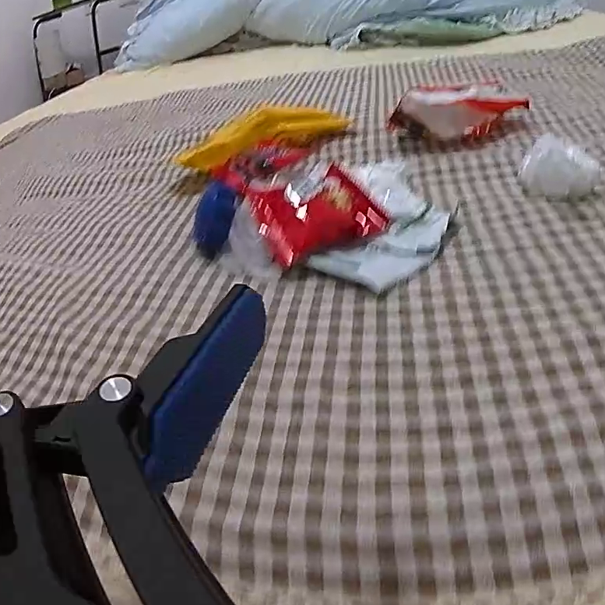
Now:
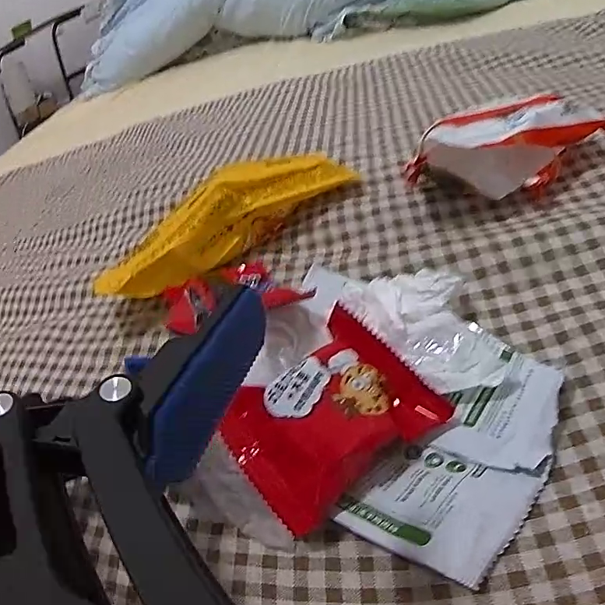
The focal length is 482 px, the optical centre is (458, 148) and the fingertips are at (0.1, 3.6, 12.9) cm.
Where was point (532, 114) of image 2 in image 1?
[475, 90]
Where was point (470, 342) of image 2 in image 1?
[407, 195]
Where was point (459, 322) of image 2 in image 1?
[403, 184]
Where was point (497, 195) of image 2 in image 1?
[445, 137]
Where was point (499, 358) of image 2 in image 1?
[423, 205]
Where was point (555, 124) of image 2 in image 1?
[490, 98]
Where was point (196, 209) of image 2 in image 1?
[243, 124]
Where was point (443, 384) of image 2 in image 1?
[387, 209]
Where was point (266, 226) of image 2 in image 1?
[290, 144]
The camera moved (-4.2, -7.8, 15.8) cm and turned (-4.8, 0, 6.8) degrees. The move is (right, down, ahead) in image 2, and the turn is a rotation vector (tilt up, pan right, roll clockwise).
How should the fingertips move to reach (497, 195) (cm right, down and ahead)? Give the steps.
Same point in image 1: (445, 137)
Lens distortion: small
Corrected for the turn = (445, 137) rotated by (4.8, 0, -6.8) degrees = (441, 98)
Shift in y = 98 − 195 = -97 px
Pixels from centre = 98 − 148 = -50 px
Depth = (focal length × move down − pixels from centre × move ahead) / shift = (482 × (-7.8) − (-50) × 15.8) / (-97) = (-3759.6 − (-790)) / (-97) = -2969.6 / (-97) = 30.6 cm
Right of the camera = (x − centre x) × depth / focal length = (497 − 458) × 30.6 / 482 = 2.5 cm
Down from the camera = (y − centre y) × depth / focal length = (195 − 148) × 30.6 / 482 = 3.0 cm
Offset = (right, down, depth) − fingertips = (2.5, 3.0, 30.6) − (0.1, 3.6, 12.9) = (2.4, -0.6, 17.7) cm
Would the fingertips close on that exact spot? no
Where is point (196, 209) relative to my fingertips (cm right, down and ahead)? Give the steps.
Same point in image 1: (243, 124)
Lens distortion: too large to triangulate
Depth ≈ 28.9 cm
Right of the camera ≈ -17.7 cm
Down from the camera ≈ 4.2 cm
Offset = (right, down, depth) − fingertips = (-17.7, 4.2, 28.9) − (0.1, 3.6, 12.9) = (-17.8, 0.6, 16.0) cm
Would the fingertips close on that exact spot? no
